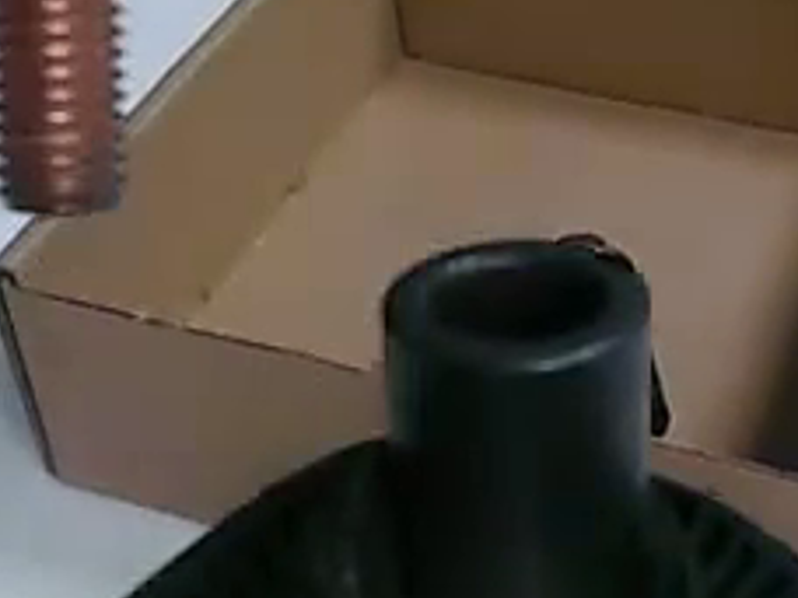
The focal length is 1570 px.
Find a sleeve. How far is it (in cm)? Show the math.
Position in the image: (519, 445)
Edge pixels: (394, 511), (656, 498)
Size in pixels = √((656 - 394)² + (511 - 498)²) = 262 px
Actual size ≈ 2.1 cm
Depth = focal length · actual size / size in pixels = 1570 · 2.1 / 262 = 12.6 cm
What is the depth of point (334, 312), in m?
0.342
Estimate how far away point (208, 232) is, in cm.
33.9
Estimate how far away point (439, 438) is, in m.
0.120
